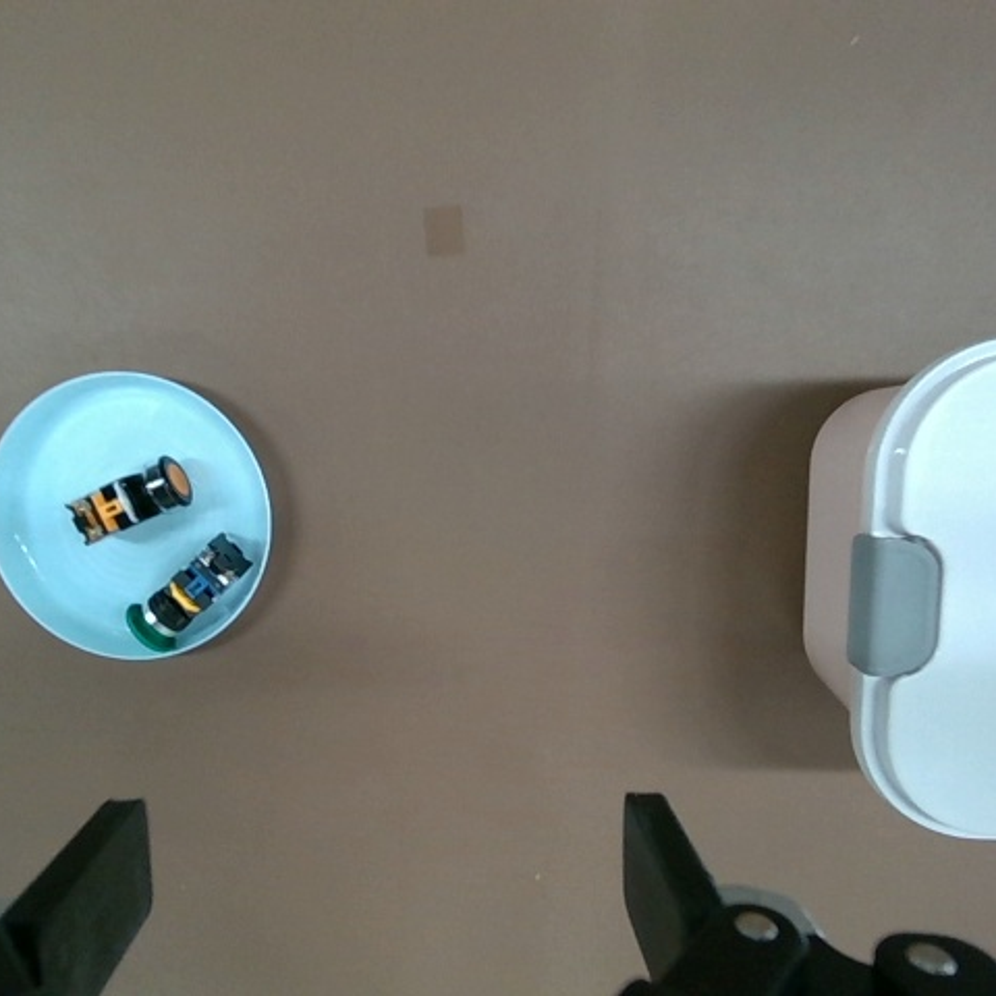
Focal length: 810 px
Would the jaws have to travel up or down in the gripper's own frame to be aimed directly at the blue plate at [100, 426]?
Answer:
Up
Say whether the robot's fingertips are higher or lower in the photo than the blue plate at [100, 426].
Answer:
Lower
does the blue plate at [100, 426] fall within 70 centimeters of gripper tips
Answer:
Yes
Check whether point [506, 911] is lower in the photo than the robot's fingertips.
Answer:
Yes
